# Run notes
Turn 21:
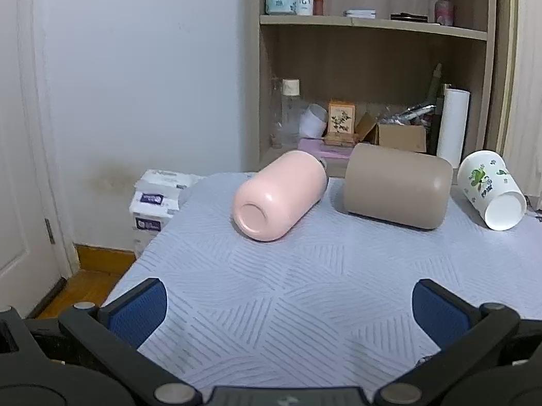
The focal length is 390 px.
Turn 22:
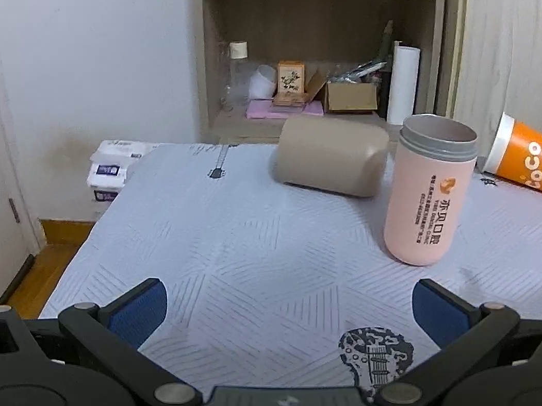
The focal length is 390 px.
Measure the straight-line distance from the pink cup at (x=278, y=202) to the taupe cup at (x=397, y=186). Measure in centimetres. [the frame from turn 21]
The distance is about 12.0 centimetres.
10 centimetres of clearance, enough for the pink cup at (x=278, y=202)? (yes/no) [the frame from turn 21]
yes
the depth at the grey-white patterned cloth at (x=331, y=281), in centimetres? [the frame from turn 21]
The camera is 30.2 centimetres from the grey-white patterned cloth at (x=331, y=281).
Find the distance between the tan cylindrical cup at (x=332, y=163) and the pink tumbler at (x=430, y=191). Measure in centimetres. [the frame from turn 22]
I'd say 13.4 centimetres.
